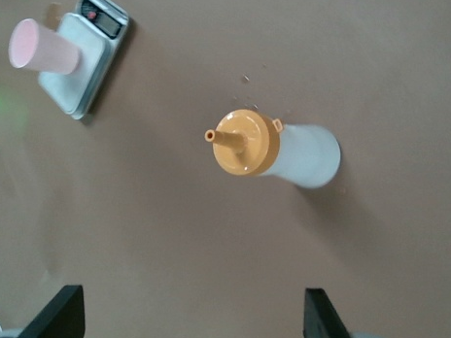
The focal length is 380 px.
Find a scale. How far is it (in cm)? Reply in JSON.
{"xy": [97, 25], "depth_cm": 63.9}
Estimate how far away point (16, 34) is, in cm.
59.6
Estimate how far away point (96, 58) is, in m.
0.612
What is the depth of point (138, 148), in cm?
59.3
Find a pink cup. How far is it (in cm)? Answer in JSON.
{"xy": [37, 48], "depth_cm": 56.0}
